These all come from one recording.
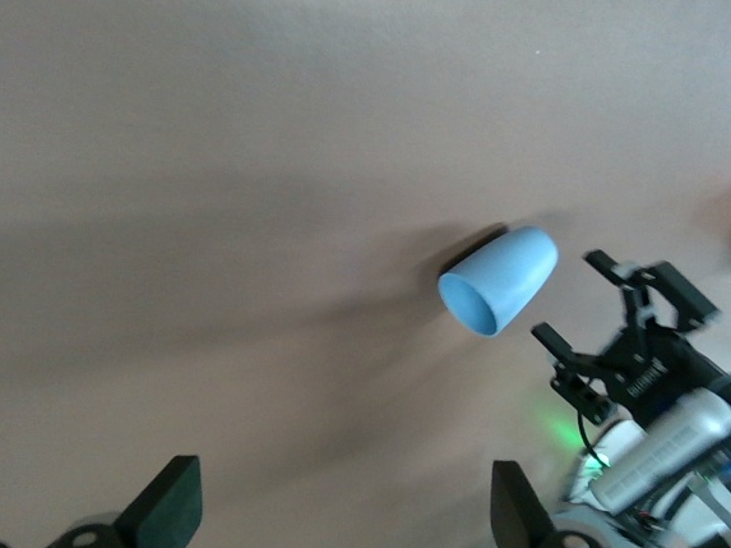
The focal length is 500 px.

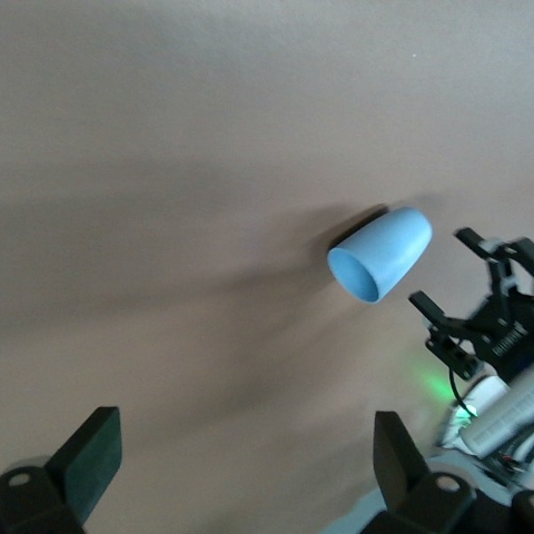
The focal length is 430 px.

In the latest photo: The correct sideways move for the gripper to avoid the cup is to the left.
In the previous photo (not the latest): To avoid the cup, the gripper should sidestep left.
